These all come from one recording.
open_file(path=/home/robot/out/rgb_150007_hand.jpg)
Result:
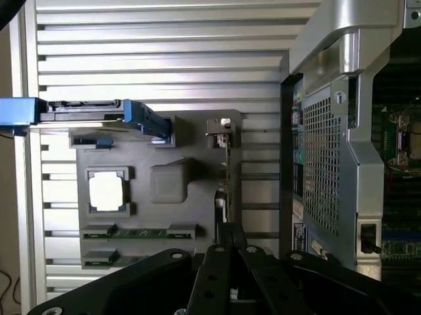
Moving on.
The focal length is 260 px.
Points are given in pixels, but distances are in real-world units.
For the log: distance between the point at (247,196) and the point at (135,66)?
The distance separating the point at (247,196) and the point at (135,66) is roughly 22.8cm.
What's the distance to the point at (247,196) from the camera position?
The z-distance from the camera to the point at (247,196) is 34.4cm.
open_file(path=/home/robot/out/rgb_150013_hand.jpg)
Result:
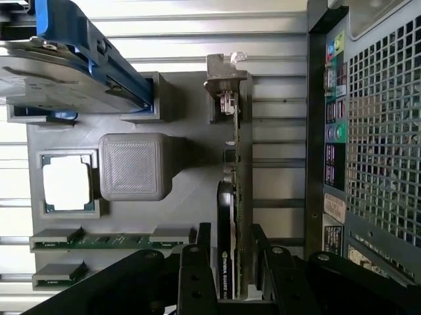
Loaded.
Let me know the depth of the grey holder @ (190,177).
The range from the camera to the grey holder @ (190,177) is 24.8cm.
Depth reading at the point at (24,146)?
In camera coordinates, the point at (24,146) has a depth of 25.8cm.
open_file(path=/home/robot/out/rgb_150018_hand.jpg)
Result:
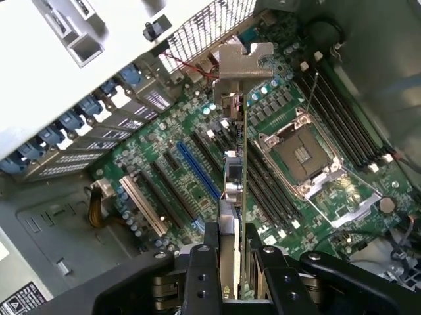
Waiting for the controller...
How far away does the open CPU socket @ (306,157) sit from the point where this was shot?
In this image, the depth of the open CPU socket @ (306,157) is roughly 31.9cm.
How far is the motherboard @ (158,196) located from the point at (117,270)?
Going straight from the motherboard @ (158,196) to the point at (117,270) covers 23.3cm.
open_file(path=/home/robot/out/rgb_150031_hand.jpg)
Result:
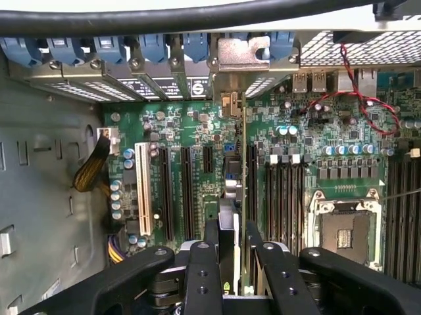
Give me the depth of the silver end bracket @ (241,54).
The distance between the lens and the silver end bracket @ (241,54) is 11.8cm.
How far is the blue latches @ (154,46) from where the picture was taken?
Looking through the camera, the blue latches @ (154,46) are about 11.9cm away.
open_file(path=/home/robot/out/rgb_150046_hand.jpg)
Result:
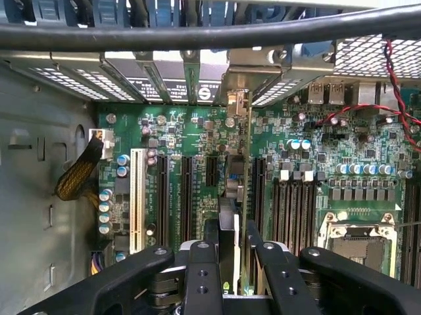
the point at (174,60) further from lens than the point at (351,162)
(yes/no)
no
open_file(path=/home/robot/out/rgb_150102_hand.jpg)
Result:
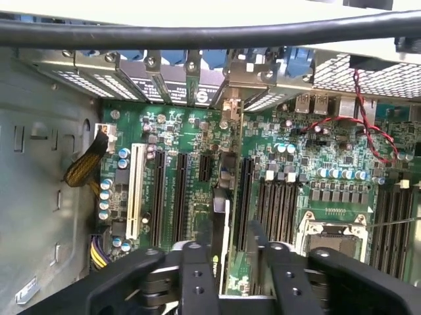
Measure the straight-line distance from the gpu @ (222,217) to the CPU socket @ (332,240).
The direct distance between the gpu @ (222,217) and the CPU socket @ (332,240) works out to 14.6cm.
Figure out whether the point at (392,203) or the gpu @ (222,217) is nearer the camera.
Measured from the camera, the closer of the gpu @ (222,217) and the point at (392,203) is the gpu @ (222,217).
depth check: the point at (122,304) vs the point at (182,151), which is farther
Of the point at (122,304) and the point at (182,151), the one farther from the camera is the point at (182,151).
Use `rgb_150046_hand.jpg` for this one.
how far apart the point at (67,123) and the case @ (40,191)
The real-world distance between the point at (67,123) and the case @ (40,191) is approximately 5.3cm.
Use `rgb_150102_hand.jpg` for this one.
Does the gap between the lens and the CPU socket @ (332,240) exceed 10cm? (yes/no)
yes
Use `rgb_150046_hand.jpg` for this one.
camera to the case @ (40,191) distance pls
The camera is separated from the case @ (40,191) by 15.1cm.
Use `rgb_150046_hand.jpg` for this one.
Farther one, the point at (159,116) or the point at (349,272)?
Measured from the camera, the farther of the point at (159,116) and the point at (349,272) is the point at (159,116).
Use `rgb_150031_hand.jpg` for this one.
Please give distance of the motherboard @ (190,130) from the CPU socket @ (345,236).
A straight line from the motherboard @ (190,130) to the CPU socket @ (345,236) would be 18.8cm long.
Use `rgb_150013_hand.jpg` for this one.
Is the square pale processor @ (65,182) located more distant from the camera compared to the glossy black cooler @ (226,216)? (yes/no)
yes
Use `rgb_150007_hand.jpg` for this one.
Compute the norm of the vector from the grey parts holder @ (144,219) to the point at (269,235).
Straight-line distance, the grey parts holder @ (144,219) to the point at (269,235): 16.6cm.
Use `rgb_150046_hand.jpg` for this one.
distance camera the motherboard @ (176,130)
From the lens, the motherboard @ (176,130) is about 22.1cm away.
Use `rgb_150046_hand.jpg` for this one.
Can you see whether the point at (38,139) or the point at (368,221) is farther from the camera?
Between the point at (368,221) and the point at (38,139), the one that lies farther from the camera is the point at (368,221).
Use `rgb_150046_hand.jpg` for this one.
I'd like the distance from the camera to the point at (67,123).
The z-distance from the camera to the point at (67,123) is 18.1cm.
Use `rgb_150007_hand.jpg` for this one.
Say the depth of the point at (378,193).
The point at (378,193) is at a depth of 16.7cm.
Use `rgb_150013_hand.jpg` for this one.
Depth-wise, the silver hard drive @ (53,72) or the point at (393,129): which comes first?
Of the point at (393,129) and the silver hard drive @ (53,72), the one nearer the lens is the silver hard drive @ (53,72).
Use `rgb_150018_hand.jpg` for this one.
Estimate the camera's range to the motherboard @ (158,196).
Seen from the camera, the motherboard @ (158,196) lies at a depth of 32.1cm.
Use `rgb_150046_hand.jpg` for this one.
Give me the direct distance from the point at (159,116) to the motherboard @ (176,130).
distance from the point at (159,116) to the motherboard @ (176,130) is roughly 1.9cm
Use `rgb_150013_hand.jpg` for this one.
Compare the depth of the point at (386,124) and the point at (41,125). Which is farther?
Out of the point at (386,124) and the point at (41,125), the one further from the camera is the point at (41,125).
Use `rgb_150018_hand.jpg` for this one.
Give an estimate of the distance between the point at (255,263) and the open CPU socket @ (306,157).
The real-world distance between the point at (255,263) and the open CPU socket @ (306,157) is approximately 23.8cm.
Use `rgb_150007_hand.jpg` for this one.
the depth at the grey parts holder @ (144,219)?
The grey parts holder @ (144,219) lies at roughly 34.2cm from the camera.
